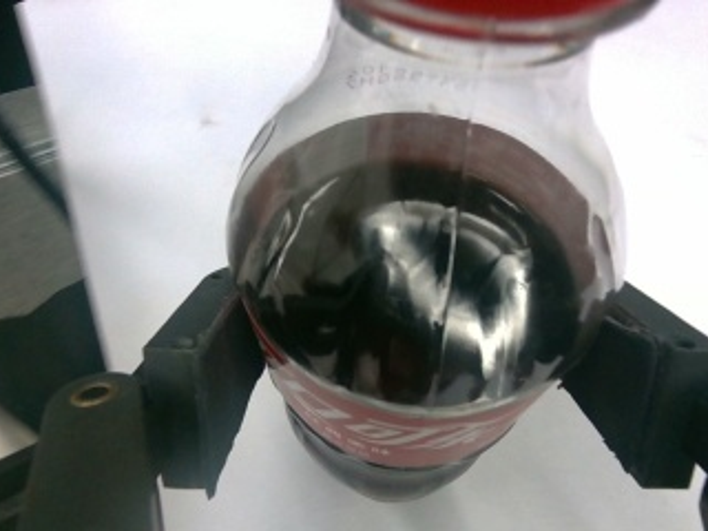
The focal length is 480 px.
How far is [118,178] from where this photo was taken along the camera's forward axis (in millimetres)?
263

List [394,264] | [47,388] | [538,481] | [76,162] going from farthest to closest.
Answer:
[47,388], [76,162], [538,481], [394,264]

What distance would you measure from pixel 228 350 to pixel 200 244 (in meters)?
0.167

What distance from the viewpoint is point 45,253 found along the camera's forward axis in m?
0.974

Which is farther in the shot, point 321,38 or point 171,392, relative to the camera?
point 321,38

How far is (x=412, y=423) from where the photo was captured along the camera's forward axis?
0.239 ft

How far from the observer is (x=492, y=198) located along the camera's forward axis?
0.226 ft

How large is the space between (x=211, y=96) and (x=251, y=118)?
34 millimetres

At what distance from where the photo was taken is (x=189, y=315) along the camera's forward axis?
0.080 metres

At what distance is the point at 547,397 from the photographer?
0.186 meters

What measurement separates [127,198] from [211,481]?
0.215 metres

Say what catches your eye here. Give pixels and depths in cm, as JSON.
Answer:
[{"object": "small cola bottle", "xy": [425, 288], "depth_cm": 6.8}]

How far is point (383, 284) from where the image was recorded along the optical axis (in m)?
0.068

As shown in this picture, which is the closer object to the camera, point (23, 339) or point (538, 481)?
point (538, 481)

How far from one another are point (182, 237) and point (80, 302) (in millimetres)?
152

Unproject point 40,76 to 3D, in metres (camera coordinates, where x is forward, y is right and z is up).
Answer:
(0.315, -0.205, 0.124)

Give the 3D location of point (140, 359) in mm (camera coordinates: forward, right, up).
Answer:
(205, -91, -40)

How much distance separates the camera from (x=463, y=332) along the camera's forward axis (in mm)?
68
